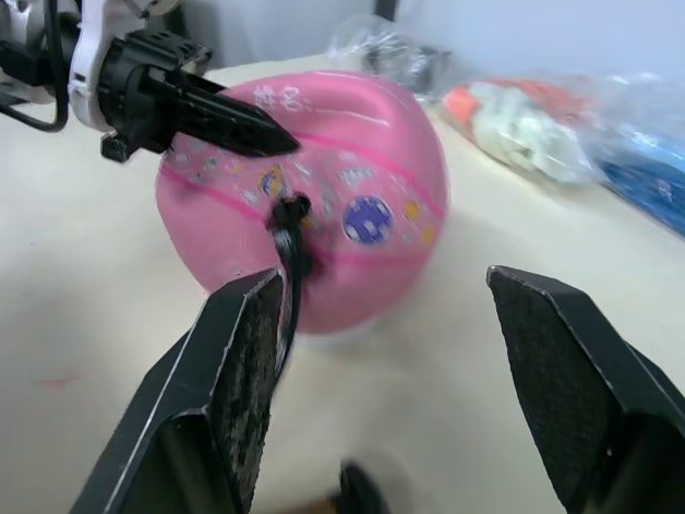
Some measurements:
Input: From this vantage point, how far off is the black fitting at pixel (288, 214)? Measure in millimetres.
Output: 204 mm
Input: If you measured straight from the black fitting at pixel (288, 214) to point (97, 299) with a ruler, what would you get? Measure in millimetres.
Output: 192 mm
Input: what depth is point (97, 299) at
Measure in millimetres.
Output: 309 mm
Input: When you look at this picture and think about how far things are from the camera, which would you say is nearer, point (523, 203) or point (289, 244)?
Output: point (289, 244)
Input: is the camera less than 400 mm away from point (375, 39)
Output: no
